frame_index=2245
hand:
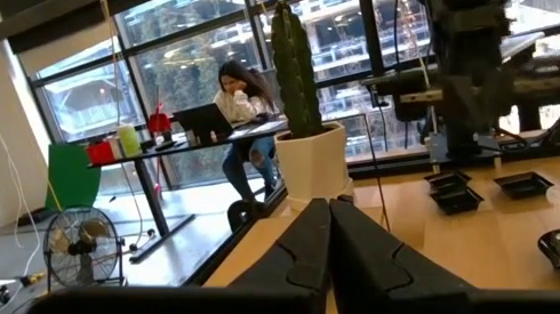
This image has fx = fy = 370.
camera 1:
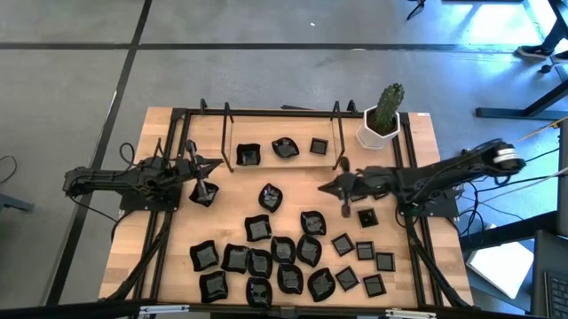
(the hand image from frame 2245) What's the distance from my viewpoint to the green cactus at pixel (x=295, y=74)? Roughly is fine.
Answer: roughly 0.6 m
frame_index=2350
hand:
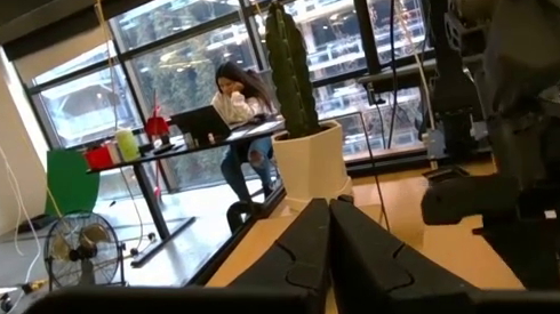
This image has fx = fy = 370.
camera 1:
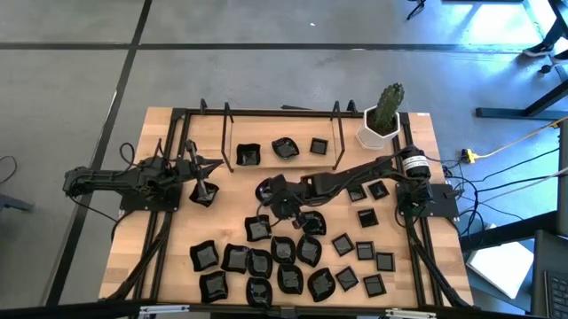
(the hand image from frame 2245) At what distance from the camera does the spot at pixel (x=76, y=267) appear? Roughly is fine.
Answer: roughly 2.3 m
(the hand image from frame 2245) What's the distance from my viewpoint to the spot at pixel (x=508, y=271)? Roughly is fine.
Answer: roughly 0.4 m
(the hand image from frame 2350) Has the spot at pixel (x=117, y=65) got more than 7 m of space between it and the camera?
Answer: no
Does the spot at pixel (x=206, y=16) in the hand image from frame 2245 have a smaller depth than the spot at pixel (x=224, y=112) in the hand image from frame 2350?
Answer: no
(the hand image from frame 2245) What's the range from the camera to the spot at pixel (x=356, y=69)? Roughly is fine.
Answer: roughly 3.2 m
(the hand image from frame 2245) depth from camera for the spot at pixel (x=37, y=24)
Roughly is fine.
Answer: roughly 3.7 m
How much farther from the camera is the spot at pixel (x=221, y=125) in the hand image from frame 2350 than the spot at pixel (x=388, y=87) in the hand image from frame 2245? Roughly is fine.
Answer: 0.9 m
